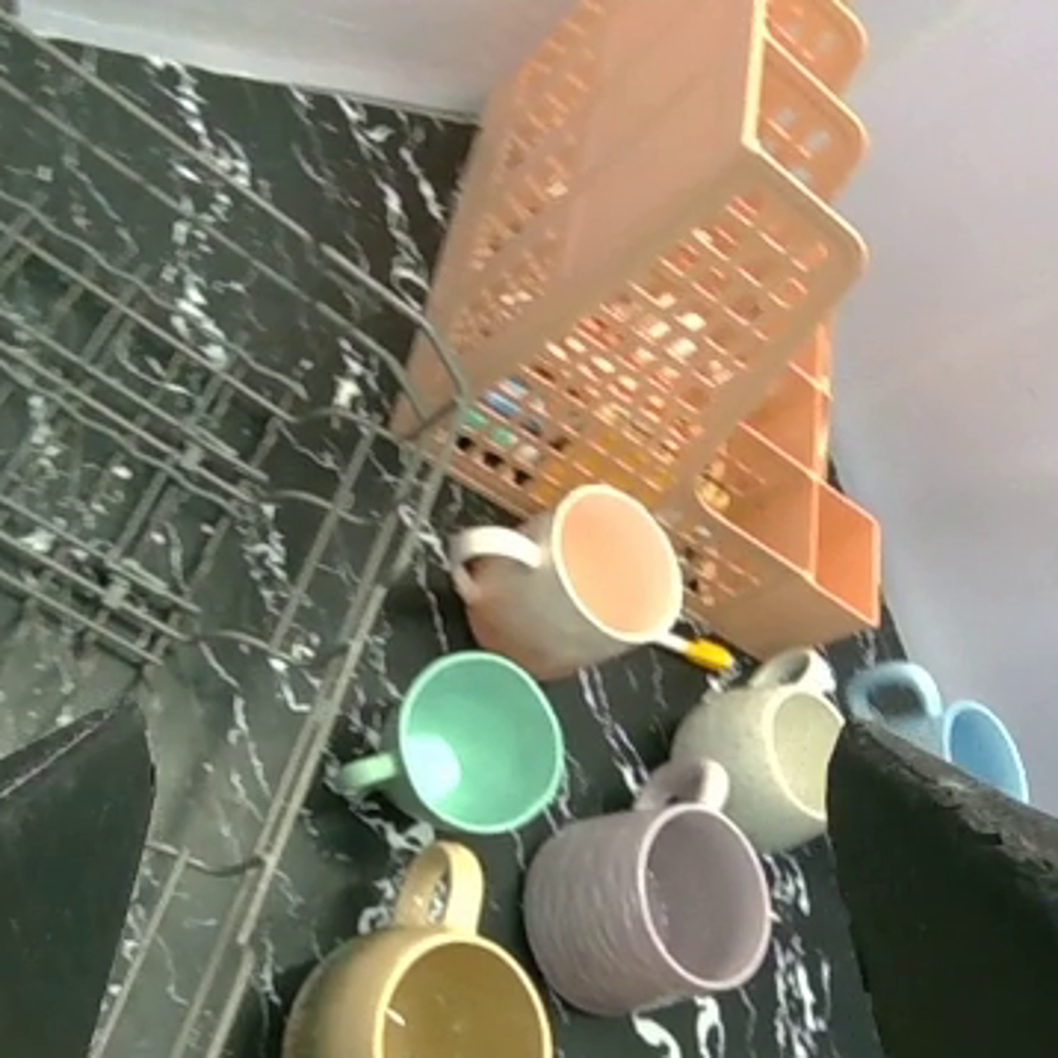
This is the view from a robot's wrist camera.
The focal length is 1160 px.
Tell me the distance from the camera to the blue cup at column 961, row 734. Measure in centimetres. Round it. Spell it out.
seventy-seven centimetres
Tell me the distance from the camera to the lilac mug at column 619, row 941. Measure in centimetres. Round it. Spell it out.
fifty-five centimetres
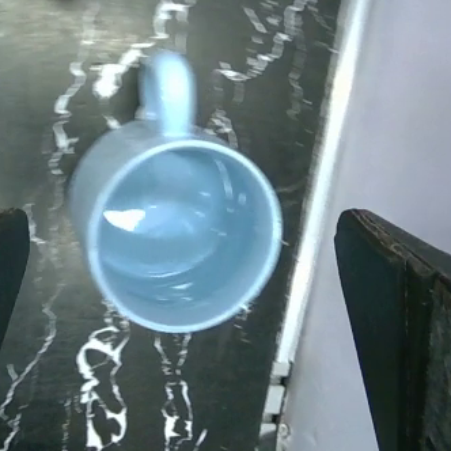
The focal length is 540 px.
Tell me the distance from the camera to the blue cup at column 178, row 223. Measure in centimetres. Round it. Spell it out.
thirty-three centimetres
